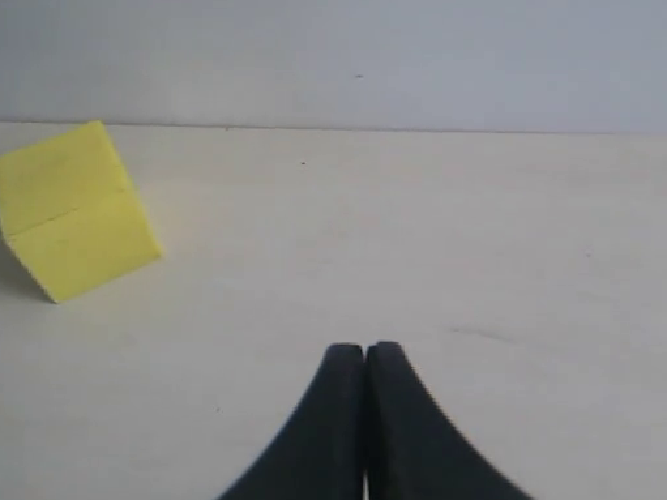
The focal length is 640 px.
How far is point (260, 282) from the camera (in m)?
0.353
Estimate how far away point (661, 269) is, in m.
0.335
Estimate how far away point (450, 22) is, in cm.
34.7
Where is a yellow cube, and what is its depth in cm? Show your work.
Location: (73, 221)
Opposite edges: (39, 143), (99, 284)
Span in the image = √((99 - 39)² + (284 - 143)²) = 153 px
True span ≈ 8.2 cm
Depth = focal length · true span / span in the image = 640 · 8.2 / 153 = 34.3 cm
